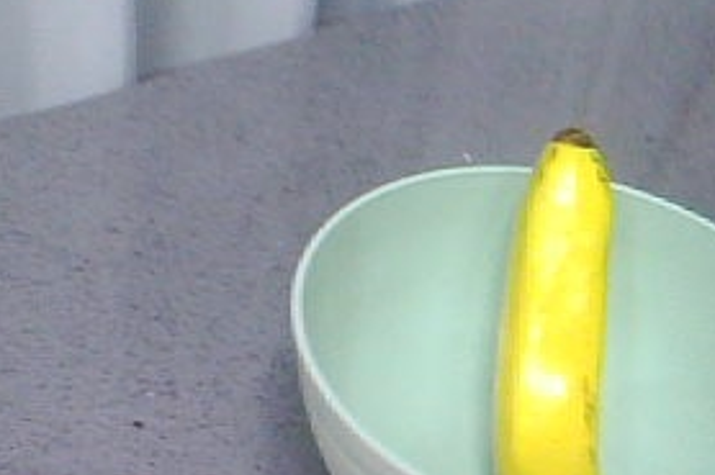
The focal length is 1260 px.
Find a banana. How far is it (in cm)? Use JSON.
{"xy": [551, 340], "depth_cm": 46.7}
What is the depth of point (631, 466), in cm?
50.3
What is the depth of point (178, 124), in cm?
69.3
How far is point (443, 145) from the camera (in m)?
0.713
